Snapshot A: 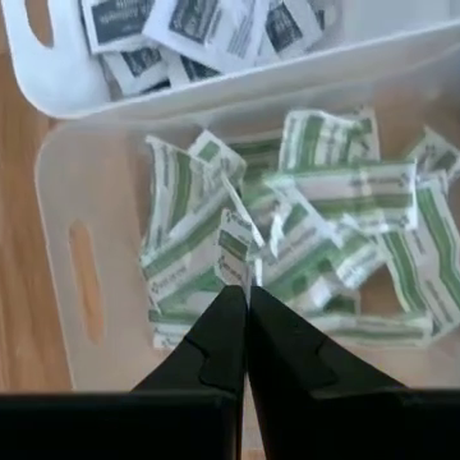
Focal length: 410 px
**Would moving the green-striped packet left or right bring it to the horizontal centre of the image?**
left

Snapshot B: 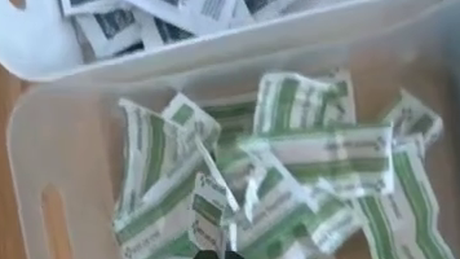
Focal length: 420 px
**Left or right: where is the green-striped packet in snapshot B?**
right

